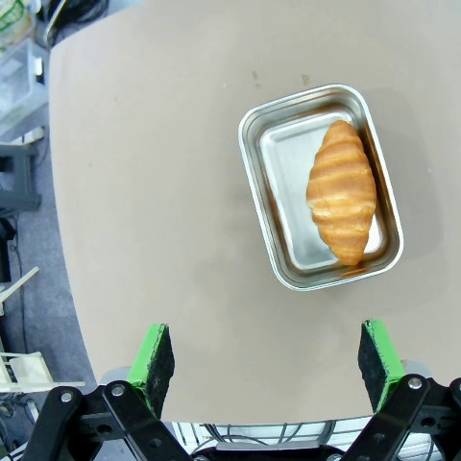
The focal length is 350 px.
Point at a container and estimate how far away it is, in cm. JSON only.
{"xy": [283, 130], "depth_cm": 37.0}
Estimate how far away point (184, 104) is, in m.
0.399
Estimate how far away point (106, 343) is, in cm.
45.6
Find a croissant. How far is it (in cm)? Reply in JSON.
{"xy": [341, 192], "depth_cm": 32.3}
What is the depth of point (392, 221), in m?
0.316
